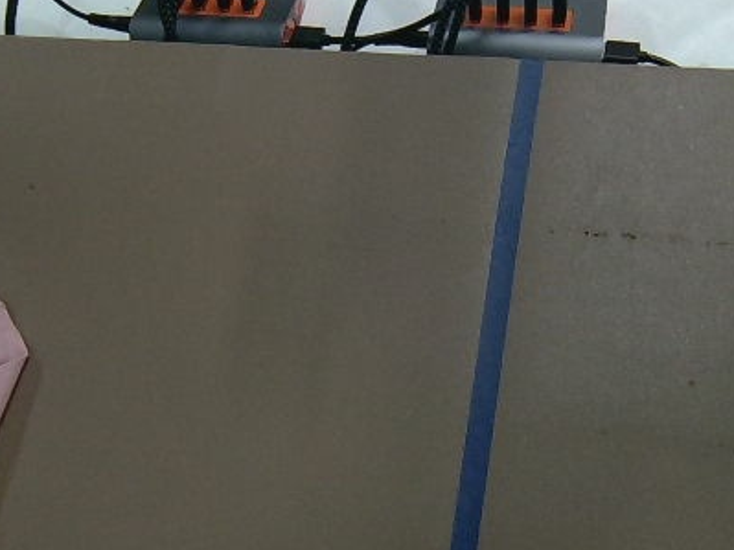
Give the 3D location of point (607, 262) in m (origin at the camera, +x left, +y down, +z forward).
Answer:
(-0.095, -0.005, 0.335)

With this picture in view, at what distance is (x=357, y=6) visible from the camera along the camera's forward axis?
1.435 ft

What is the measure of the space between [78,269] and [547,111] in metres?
0.213

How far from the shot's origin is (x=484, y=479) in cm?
31.4

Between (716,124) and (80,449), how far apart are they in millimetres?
291

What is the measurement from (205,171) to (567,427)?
0.190 metres

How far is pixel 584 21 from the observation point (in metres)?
0.455

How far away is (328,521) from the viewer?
31.8cm

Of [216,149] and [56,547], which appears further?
[216,149]

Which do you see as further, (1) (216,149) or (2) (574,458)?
(1) (216,149)

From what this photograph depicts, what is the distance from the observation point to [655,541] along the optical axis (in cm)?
29.6

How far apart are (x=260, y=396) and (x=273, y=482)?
35 mm

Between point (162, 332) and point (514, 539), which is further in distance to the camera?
point (162, 332)

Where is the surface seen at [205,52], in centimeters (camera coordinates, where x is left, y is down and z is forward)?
(7.4, -10.2, 40.2)

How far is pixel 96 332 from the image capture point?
36.3cm

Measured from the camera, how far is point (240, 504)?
32.6 cm

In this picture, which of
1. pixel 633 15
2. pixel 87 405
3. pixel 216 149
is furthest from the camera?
pixel 633 15

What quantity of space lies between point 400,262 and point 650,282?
10.0 cm

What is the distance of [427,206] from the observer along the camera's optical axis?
0.357m

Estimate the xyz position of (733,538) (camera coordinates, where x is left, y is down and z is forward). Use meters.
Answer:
(-0.130, 0.093, 0.292)

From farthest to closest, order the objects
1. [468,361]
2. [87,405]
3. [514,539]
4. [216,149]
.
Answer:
[216,149], [87,405], [468,361], [514,539]

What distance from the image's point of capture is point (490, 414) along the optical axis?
322 mm

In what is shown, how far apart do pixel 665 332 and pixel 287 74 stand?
0.199m
